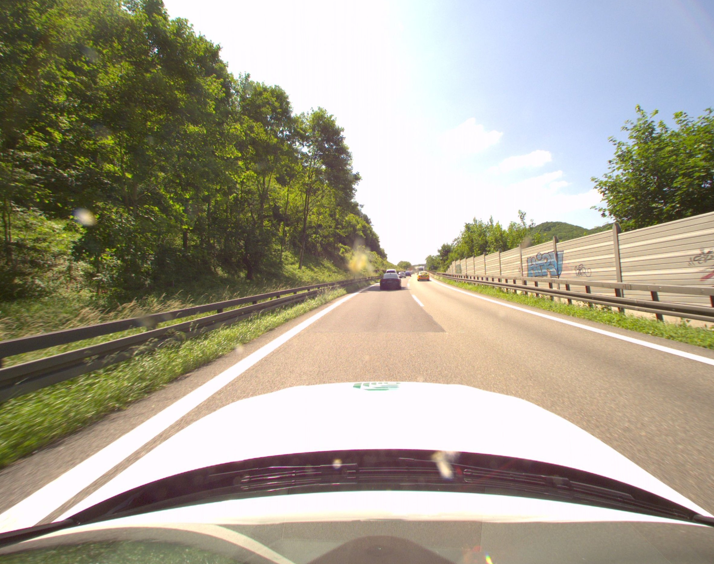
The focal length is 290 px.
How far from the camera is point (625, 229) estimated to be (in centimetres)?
1141

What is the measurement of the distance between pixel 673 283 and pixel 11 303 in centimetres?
2094

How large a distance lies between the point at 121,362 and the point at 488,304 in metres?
13.4

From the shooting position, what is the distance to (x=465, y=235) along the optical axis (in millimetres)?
35602

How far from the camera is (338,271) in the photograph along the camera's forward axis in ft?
140

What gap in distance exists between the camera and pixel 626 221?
42.9 ft

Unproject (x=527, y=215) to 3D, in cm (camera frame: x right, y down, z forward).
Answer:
(1437, -549, 2368)

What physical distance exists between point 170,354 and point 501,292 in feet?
58.8

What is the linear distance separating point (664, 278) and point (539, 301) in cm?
443

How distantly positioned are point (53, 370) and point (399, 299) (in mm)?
13954

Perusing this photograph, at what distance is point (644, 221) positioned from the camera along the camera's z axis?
12302 millimetres

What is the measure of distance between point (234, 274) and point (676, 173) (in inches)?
1064

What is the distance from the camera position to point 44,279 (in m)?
11.4

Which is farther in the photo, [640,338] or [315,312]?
[315,312]

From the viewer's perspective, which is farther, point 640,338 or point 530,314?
point 530,314

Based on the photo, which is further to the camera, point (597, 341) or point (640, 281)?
point (640, 281)

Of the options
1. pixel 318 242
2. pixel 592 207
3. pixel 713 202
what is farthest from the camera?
pixel 318 242

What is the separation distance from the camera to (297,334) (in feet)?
24.1

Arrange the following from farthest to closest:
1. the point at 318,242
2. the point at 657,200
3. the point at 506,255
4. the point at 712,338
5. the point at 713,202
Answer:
1. the point at 318,242
2. the point at 506,255
3. the point at 657,200
4. the point at 713,202
5. the point at 712,338

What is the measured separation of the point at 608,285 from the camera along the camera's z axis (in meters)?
9.03

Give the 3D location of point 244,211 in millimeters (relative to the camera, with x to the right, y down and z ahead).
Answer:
(-9271, -5769, 24736)

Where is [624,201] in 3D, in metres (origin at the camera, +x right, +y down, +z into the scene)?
(10.30, -3.06, 10.63)

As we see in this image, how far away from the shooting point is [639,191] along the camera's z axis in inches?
414
